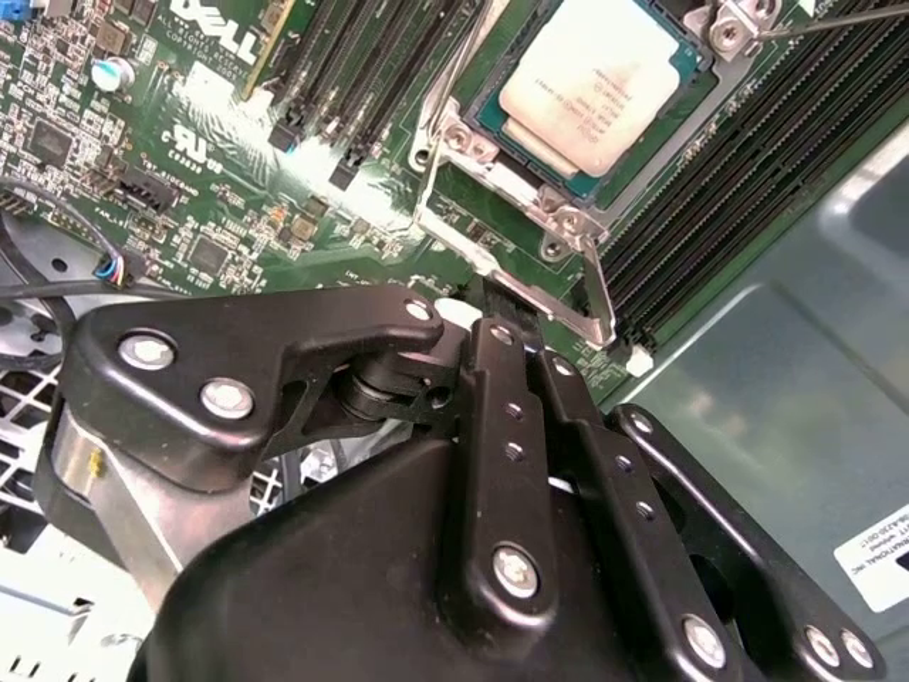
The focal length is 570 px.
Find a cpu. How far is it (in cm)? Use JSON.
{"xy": [590, 85], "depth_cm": 16.6}
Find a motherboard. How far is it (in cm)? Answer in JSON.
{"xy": [213, 186], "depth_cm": 19.0}
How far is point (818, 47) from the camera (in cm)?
16.6
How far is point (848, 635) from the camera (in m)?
0.085
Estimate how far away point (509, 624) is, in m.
0.057
